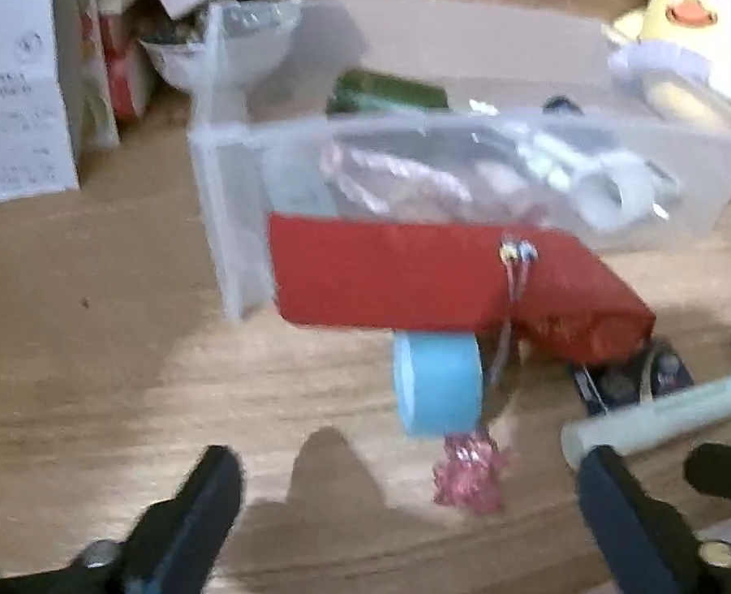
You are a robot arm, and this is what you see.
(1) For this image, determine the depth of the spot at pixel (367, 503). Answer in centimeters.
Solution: Somewhere near 13.8cm.
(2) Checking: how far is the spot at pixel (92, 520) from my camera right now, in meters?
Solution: The depth is 0.127m.
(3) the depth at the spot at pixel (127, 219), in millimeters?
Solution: That's 225mm.
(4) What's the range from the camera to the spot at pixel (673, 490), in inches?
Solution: Roughly 5.4in from the viewpoint.
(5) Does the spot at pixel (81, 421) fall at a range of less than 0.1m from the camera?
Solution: No
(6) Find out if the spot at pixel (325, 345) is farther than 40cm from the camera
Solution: No
